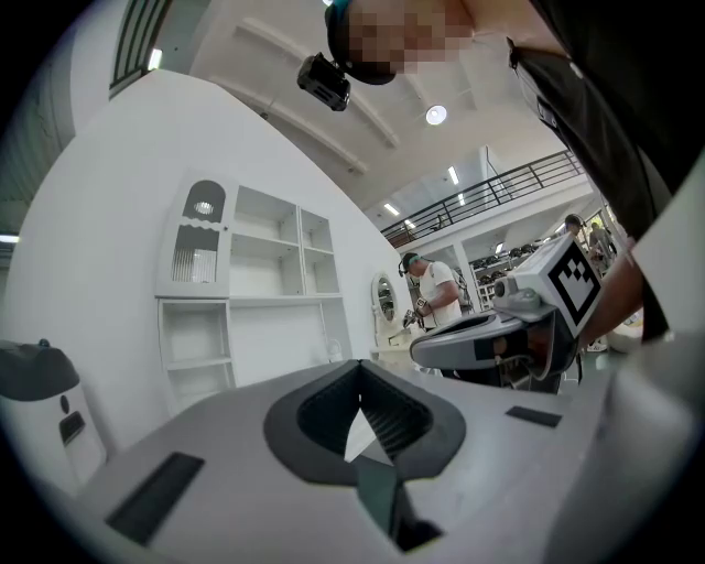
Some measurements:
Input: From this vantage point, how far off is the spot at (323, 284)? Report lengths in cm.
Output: 123.9cm
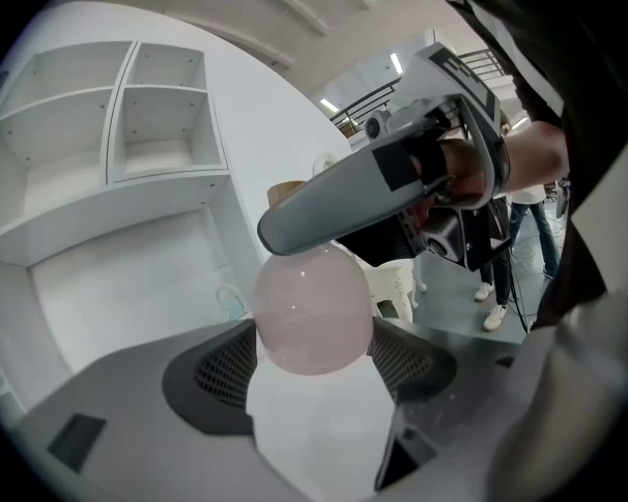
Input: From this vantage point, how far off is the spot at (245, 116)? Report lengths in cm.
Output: 67.6cm
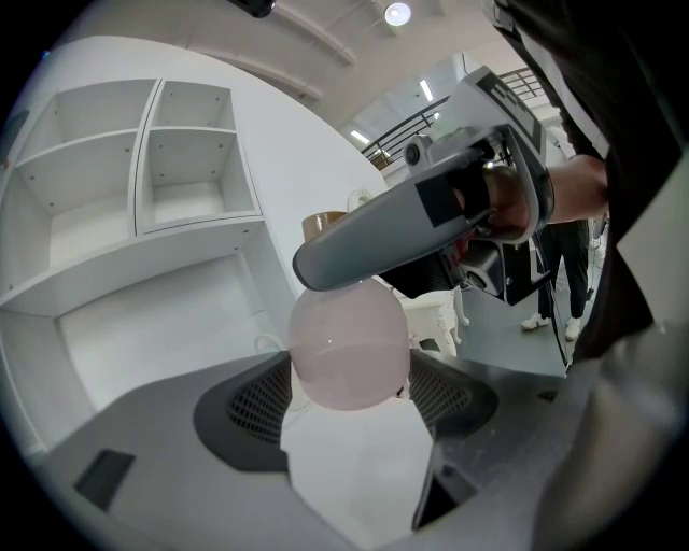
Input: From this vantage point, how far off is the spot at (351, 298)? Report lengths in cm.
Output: 7.6cm
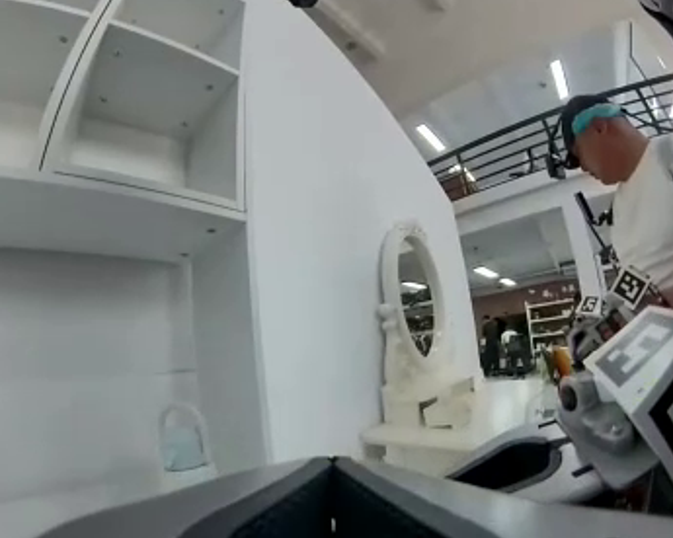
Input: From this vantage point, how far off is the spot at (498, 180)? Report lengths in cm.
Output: 388.7cm
